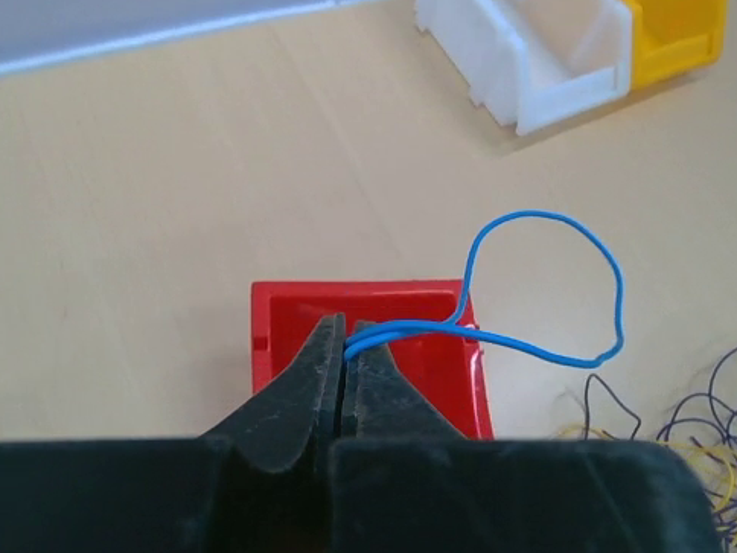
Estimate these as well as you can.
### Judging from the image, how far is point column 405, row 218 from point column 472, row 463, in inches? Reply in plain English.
Roughly 16.1 inches.

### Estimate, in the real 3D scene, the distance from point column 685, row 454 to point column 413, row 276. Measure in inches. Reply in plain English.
It comes to 8.6 inches.

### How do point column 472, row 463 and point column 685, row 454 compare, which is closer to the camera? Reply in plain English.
Should be point column 472, row 463.

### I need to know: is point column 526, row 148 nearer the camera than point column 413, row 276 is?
Nope

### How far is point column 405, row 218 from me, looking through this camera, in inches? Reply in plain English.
Somewhere near 17.2 inches.

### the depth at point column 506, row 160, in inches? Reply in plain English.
The depth is 18.8 inches.

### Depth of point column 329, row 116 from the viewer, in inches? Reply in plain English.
Close to 18.4 inches.

